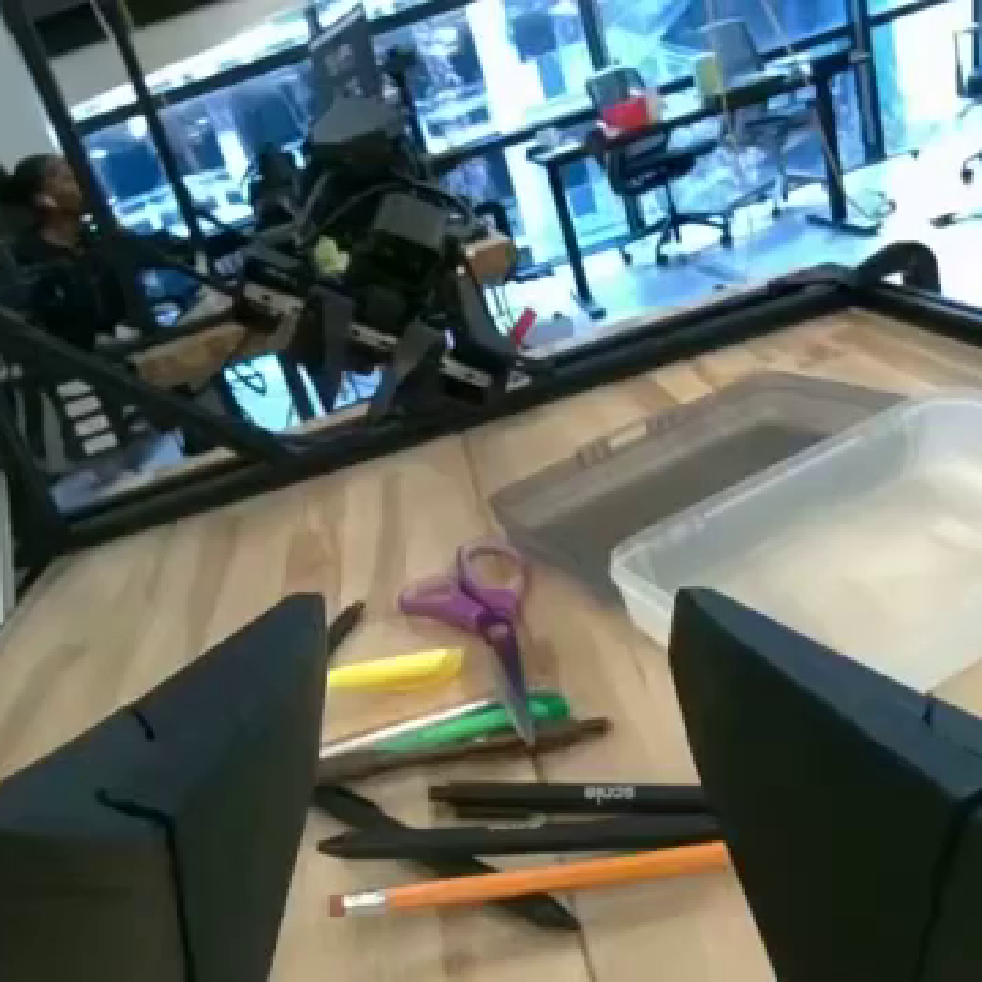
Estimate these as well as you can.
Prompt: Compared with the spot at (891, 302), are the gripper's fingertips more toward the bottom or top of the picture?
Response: The gripper's fingertips are closer to the bottom edge than the spot at (891, 302).

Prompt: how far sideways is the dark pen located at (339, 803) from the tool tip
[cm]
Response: Around 4.9 centimeters left.

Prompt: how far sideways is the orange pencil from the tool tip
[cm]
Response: Around 7.4 centimeters right.

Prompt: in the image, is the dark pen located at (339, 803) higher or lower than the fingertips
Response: The dark pen located at (339, 803) is lower in the image.

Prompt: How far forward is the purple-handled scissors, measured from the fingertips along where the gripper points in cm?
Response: Looks like 34.2 centimeters.

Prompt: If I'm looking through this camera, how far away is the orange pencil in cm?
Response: It's 28.1 centimeters away.

